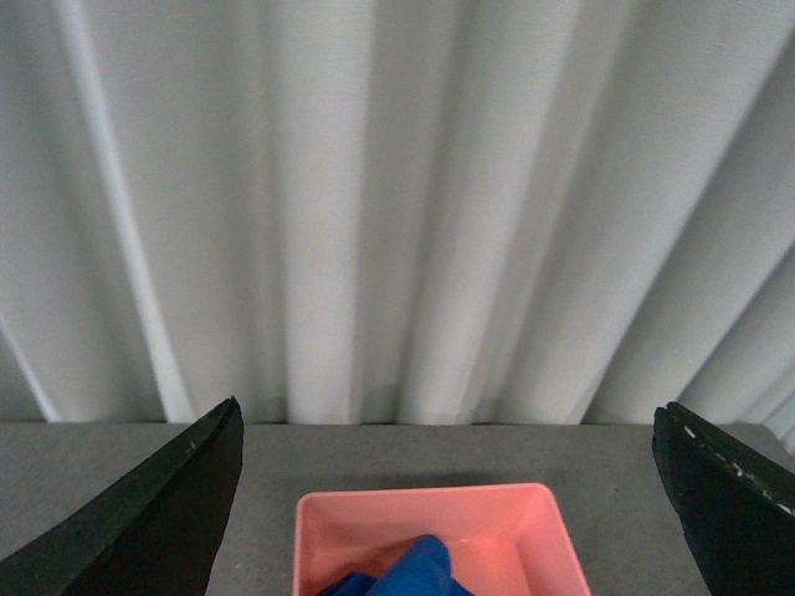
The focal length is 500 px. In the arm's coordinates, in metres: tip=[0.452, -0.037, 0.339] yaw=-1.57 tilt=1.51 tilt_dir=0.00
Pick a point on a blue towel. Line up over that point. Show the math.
Blue towel: pixel (420, 571)
Where the gripper would land: below the picture
Gap right in the picture ≈ 0.044 m
Gap up in the picture ≈ 0.175 m
Picture right, in the arm's axes = (cos(yaw), sin(yaw)) = (cos(-1.57), sin(-1.57)) = (0.001, -1.000)
Picture up, in the arm's axes = (-sin(yaw), cos(yaw)) = (1.000, 0.001)
Move = gap right × picture right + gap up × picture up = 0.044 × (0.001, -1.000) + 0.175 × (1.000, 0.001) = (0.175, -0.044) m
Goal = tip + move = (0.452, -0.037) + (0.175, -0.044) = (0.627, -0.081) m
Length of the move = √(0.175² + (-0.044)²) = 0.180 m
Lined up already (within 0.02 m)? 0.180 ≥ 0.02, so no
